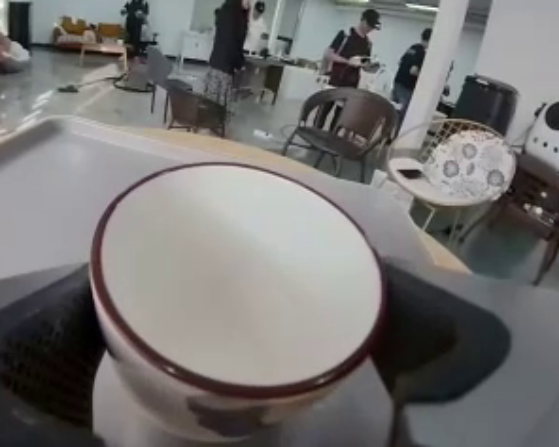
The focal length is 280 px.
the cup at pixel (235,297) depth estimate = 8.5 centimeters.
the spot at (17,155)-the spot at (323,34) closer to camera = The spot at (17,155).
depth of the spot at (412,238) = 25.6 centimeters.
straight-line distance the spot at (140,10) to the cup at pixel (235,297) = 558.5 centimeters.
